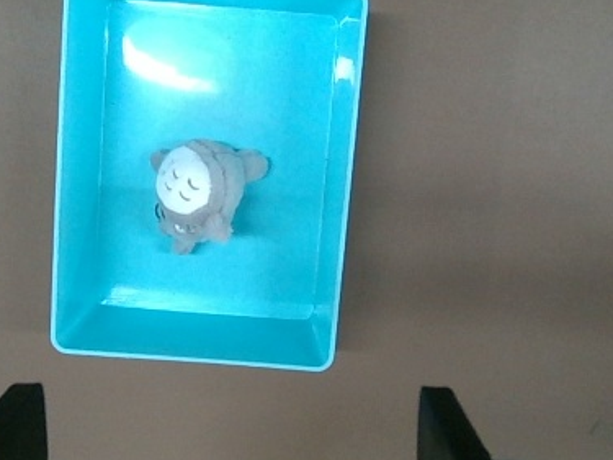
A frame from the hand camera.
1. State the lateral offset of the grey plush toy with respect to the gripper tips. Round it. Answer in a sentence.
It comes to 5cm to the left.
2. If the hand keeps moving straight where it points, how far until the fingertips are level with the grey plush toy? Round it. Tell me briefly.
Looks like 38cm.
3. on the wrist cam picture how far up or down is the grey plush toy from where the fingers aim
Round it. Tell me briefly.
4cm up relative to the gripper axis.
